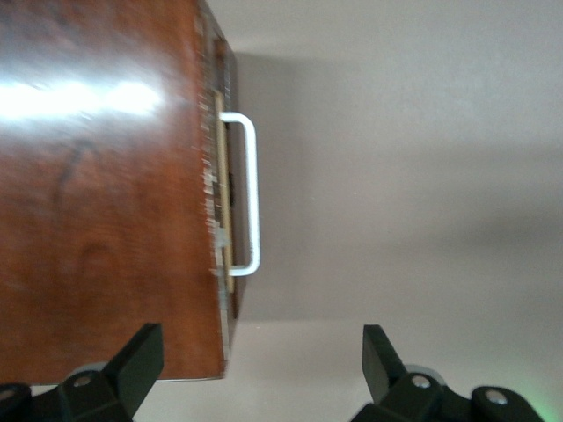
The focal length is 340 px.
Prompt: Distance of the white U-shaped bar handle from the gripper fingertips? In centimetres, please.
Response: 23.1 cm

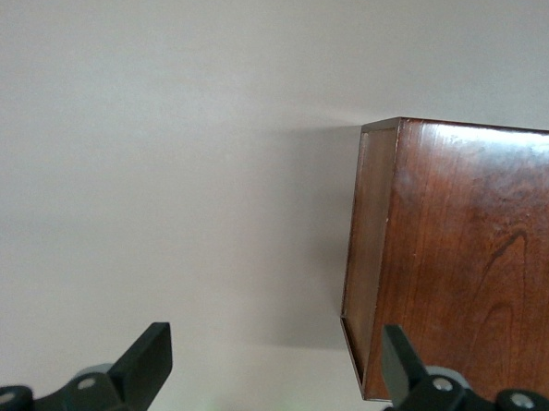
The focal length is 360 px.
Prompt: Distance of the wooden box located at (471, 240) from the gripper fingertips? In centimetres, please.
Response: 32.2 cm

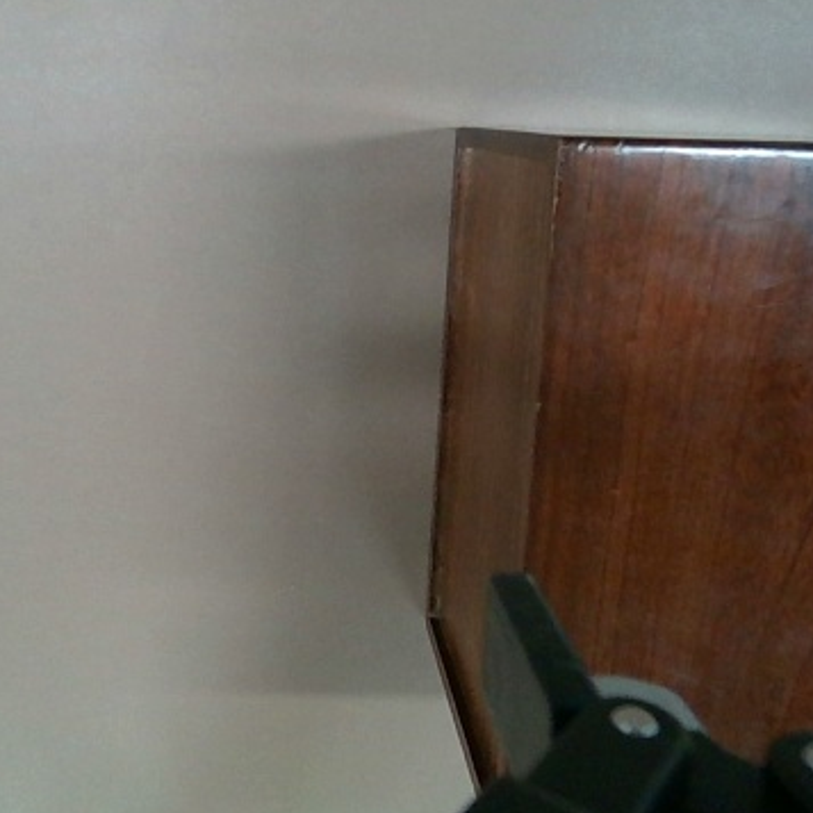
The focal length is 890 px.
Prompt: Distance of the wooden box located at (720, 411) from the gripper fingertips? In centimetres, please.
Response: 29.0 cm

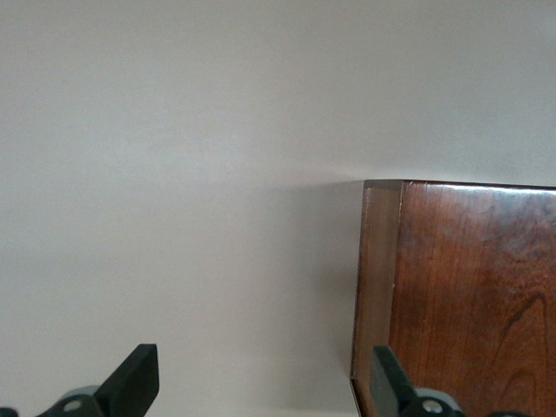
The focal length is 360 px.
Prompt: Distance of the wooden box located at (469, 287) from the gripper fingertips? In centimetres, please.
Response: 30.4 cm

